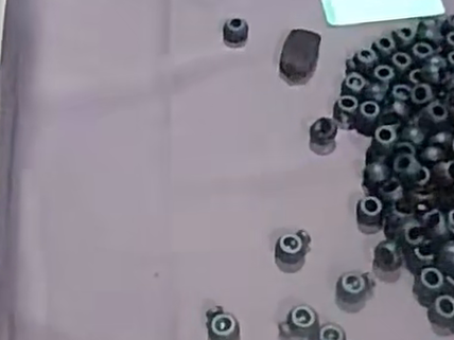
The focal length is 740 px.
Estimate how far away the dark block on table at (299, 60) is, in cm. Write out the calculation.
Edges: (298, 28), (298, 86)
Actual span ≈ 3.5 cm
Span in the image = 86 − 28 = 58 px
Distance = focal length × actual span / span in the image = 740 × 3.5 / 58 = 44.7 cm
